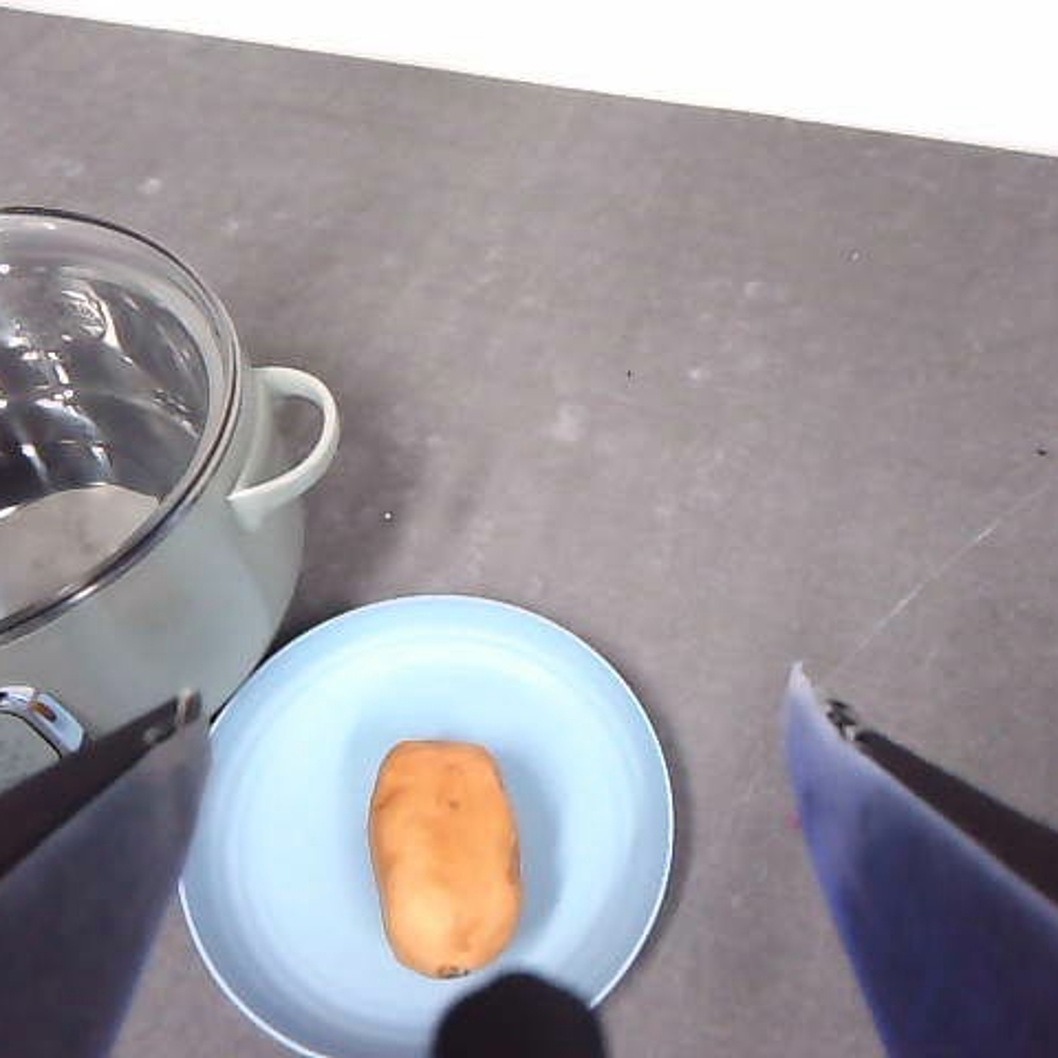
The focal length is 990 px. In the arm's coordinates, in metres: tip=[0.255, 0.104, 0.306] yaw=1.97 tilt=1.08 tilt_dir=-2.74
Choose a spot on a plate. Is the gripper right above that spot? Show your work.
Plate: pixel (433, 666)
Going straight down, the gripper lands: below the image
Offset right in the image ~ -0.032 m
Offset up in the image ~ 0.182 m
Image right, in the arm's axes = (cos(yaw), sin(yaw)) = (cos(1.97), sin(1.97)) = (-0.389, 0.921)
Image up, in the arm's axes = (-sin(yaw), cos(yaw)) = (-0.921, -0.389)
Move = offset right * image right + offset up * image up = -0.032 * (-0.389, 0.921) + 0.182 * (-0.921, -0.389) = (-0.155, -0.100) m
New position = tip + move = (0.255, 0.104) + (-0.155, -0.100) = (0.100, 0.004) m
Length of the move = sqrt((-0.155)**2 + (-0.100)**2) = 0.184 m
Lined up (within 0.02 m)? 0.184 >= 0.02, so no
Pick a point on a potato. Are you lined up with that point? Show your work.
Potato: pixel (444, 838)
Going straight down, the gripper lands: below the image
Offset right in the image ~ -0.020 m
Offset up in the image ~ 0.080 m
Image right, in the arm's axes = (cos(yaw), sin(yaw)) = (cos(1.97), sin(1.97)) = (-0.389, 0.921)
Image up, in the arm's axes = (-sin(yaw), cos(yaw)) = (-0.921, -0.389)
Move = offset right * image right + offset up * image up = -0.020 * (-0.389, 0.921) + 0.080 * (-0.921, -0.389) = (-0.066, -0.050) m
New position = tip + move = (0.255, 0.104) + (-0.066, -0.050) = (0.189, 0.054) m
Length of the move = sqrt((-0.066)**2 + (-0.050)**2) = 0.083 m
Lined up (within 0.02 m)? 0.083 >= 0.02, so no
